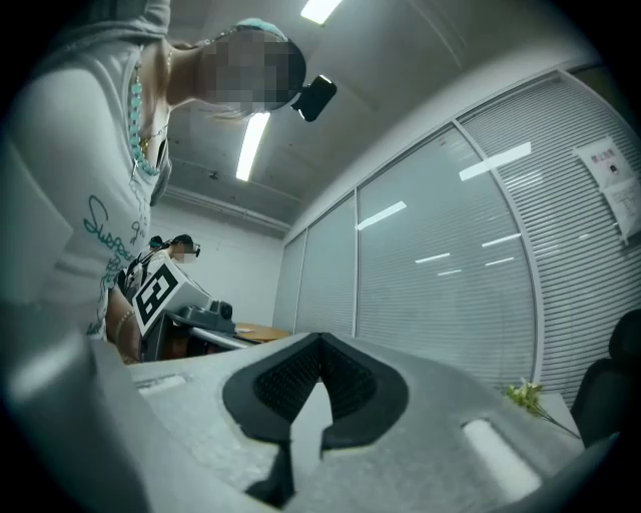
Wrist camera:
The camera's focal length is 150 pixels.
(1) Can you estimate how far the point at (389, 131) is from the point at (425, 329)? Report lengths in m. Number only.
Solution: 1.90
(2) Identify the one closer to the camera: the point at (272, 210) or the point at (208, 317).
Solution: point at (208, 317)
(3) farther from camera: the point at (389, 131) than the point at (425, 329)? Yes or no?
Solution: Yes.
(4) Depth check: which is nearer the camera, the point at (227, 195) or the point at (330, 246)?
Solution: point at (330, 246)
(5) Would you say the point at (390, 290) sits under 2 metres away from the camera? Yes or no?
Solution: Yes.
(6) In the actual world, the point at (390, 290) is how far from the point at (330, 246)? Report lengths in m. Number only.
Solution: 0.93
